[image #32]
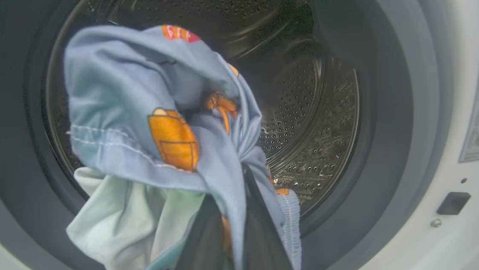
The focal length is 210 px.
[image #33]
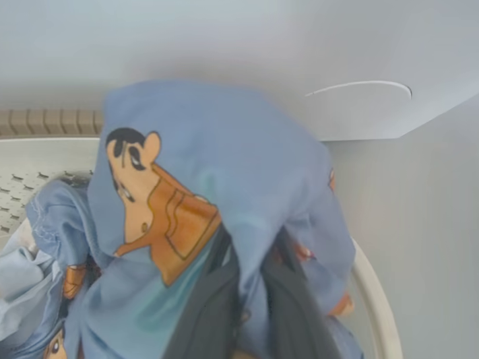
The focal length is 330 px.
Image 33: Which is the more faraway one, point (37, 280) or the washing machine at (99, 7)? point (37, 280)
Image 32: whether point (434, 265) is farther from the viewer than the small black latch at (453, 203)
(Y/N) Y
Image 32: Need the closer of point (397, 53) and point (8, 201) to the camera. point (397, 53)
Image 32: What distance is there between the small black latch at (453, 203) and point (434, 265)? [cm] 7.3 centimetres
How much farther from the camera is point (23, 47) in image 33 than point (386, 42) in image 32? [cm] 2.3 centimetres
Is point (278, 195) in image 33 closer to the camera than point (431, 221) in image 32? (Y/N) Y
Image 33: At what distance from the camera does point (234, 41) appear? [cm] 14.5 centimetres
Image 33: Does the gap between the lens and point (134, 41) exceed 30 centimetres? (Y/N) N
